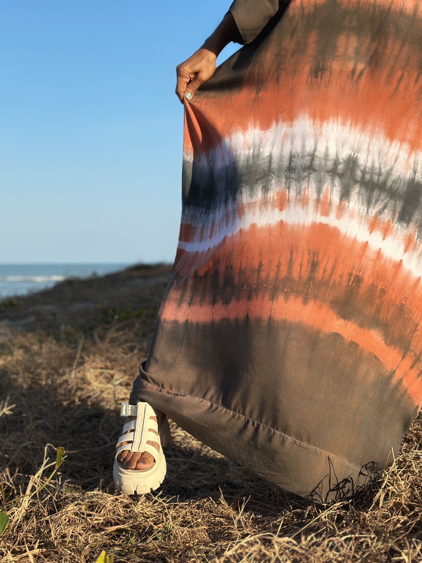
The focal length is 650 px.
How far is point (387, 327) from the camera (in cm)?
132.3
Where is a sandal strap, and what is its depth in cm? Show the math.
Position in the image: (139, 429)
Opposite edges: (137, 403), (140, 451)
Apparent size = √((140 − 137)² + (451 − 403)²) = 48 px
Actual size ≈ 10.2 cm
Depth = focal length × actual size / apparent size = 650 × 10.2 / 48 = 138.1 cm
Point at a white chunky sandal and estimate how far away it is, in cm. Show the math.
Position in the image: (140, 444)
Opposite edges: (137, 493), (147, 402)
Apparent size = √((147 − 137)² + (493 − 402)²) = 92 px
Actual size ≈ 19.3 cm
Depth = focal length × actual size / apparent size = 650 × 19.3 / 92 = 136.4 cm
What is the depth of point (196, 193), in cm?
161.2
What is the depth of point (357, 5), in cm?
139.3
